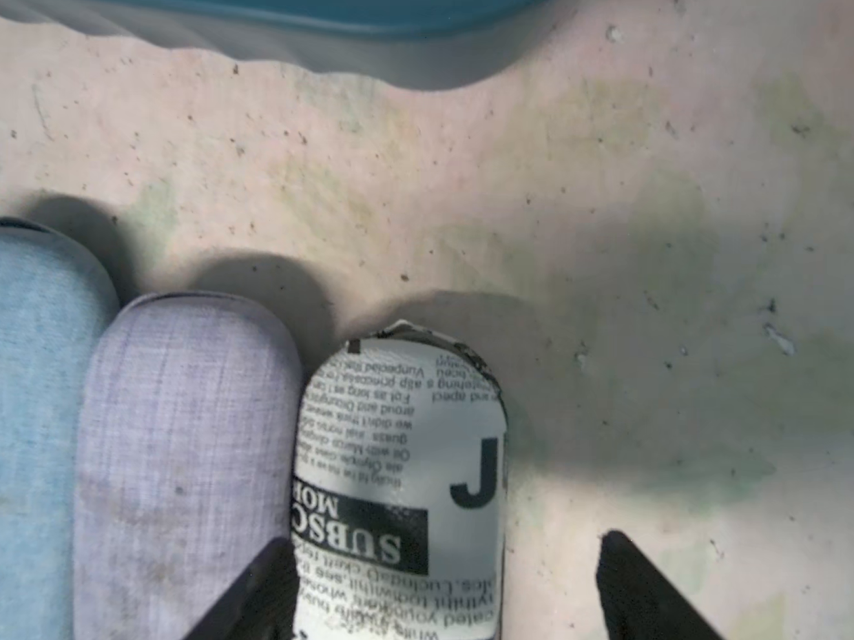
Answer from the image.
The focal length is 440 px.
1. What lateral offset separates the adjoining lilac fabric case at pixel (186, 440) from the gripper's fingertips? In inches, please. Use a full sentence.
The lateral shift required before the jaws line up with the adjoining lilac fabric case at pixel (186, 440) is 2.6 inches to the left.
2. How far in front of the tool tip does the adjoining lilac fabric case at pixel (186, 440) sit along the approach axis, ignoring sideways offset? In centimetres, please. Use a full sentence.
The remaining forward travel before the fingers are even with the adjoining lilac fabric case at pixel (186, 440) is 2.5 centimetres.
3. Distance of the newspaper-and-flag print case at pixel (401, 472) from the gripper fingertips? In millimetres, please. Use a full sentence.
The gap between the jaw tips and the newspaper-and-flag print case at pixel (401, 472) is about 17 millimetres.
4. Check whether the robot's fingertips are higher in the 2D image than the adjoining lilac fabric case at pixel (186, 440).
No.
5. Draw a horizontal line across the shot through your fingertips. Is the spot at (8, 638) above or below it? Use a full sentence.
The spot at (8, 638) appears below the fingertips in the shot.
